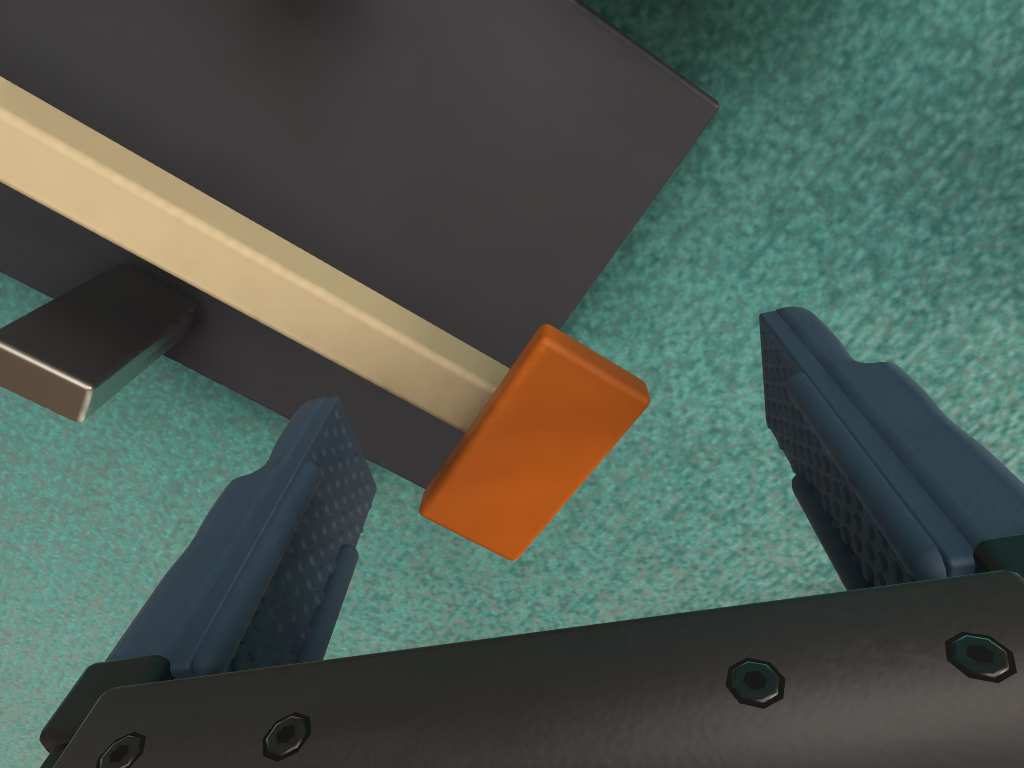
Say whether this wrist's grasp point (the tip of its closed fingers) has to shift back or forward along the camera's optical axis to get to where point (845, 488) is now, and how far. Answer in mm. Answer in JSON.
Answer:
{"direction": "back", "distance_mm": 49}

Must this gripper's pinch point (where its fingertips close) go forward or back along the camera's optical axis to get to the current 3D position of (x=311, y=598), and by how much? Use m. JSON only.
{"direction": "back", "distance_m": 0.030}

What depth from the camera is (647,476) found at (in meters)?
0.295

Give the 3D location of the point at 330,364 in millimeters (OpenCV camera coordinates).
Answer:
(-68, -7, 248)

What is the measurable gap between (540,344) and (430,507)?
53 mm

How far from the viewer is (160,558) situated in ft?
1.099

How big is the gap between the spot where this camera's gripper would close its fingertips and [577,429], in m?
0.008

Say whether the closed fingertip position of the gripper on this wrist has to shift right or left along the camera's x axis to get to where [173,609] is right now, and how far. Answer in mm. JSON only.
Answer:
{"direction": "left", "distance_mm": 59}

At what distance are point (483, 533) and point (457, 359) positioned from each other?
1.79 inches

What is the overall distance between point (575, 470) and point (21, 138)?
14.0cm

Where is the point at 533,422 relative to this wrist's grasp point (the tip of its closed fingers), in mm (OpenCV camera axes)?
(-4, 3, -1)

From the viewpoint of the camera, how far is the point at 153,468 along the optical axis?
30.8 cm

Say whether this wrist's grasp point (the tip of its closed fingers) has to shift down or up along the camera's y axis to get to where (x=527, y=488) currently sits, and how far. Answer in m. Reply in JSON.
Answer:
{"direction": "down", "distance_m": 0.020}

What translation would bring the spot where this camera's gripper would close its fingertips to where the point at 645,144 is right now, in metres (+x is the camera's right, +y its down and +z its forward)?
(0.032, -0.080, 0.052)

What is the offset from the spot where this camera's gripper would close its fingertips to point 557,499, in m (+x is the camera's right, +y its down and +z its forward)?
(0.002, 0.023, 0.009)

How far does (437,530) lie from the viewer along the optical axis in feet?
1.039

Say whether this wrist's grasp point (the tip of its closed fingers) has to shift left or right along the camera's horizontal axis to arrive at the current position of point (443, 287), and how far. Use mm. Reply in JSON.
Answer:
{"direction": "left", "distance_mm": 33}

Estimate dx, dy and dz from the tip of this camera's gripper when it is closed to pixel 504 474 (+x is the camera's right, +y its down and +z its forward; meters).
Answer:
(-0.011, 0.016, 0.006)

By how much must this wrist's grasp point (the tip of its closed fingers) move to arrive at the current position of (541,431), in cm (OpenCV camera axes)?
(-0.2, 0.6, 0.0)

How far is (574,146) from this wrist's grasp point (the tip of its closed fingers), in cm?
9.7
